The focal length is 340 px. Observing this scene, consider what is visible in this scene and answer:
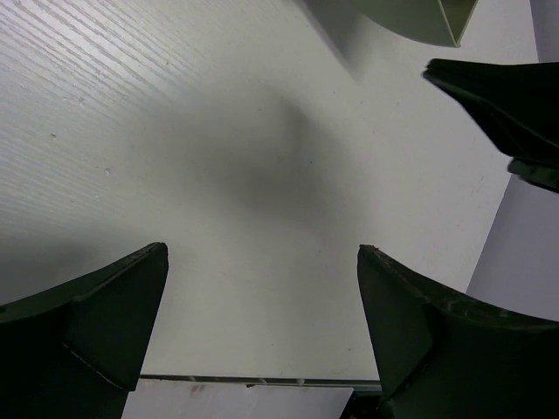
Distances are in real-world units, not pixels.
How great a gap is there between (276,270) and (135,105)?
19.3cm

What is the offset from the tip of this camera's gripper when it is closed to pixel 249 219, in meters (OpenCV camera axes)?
(-0.015, -0.011, 0.147)

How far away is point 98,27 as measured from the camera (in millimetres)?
190

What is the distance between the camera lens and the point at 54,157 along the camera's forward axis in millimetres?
192

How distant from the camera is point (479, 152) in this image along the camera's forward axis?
1.986ft

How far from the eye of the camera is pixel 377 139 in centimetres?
39.0

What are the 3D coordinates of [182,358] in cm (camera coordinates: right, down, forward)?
(-7.6, 12.2, 28.5)

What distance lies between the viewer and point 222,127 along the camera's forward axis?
0.257 meters

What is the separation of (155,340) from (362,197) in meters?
0.263

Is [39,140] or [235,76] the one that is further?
[235,76]

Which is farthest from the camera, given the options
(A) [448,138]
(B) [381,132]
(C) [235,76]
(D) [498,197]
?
(D) [498,197]

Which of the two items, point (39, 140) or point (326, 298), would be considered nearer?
point (39, 140)

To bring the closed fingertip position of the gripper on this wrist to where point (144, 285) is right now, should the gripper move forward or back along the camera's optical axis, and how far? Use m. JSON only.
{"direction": "back", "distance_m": 0.025}

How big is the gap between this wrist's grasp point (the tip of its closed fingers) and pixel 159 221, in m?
0.120

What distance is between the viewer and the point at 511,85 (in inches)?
6.98

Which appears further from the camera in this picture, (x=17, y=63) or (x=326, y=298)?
(x=326, y=298)

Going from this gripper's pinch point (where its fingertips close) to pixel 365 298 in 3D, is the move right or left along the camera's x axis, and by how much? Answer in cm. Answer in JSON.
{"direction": "right", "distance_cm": 4.2}

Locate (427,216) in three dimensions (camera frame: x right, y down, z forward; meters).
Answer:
(0.238, 0.006, 0.525)

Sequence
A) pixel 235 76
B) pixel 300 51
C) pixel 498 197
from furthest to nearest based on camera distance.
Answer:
pixel 498 197 > pixel 300 51 > pixel 235 76

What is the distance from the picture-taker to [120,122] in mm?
210

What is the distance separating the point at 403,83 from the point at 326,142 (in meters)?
0.143

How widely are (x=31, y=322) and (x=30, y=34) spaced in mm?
172

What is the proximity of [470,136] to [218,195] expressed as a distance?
484 mm

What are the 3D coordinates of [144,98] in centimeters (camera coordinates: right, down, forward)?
(-8.1, -7.3, 21.6)

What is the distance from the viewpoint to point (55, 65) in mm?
182

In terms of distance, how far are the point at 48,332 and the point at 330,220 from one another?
31.7 centimetres

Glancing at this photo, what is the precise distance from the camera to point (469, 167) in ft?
1.940
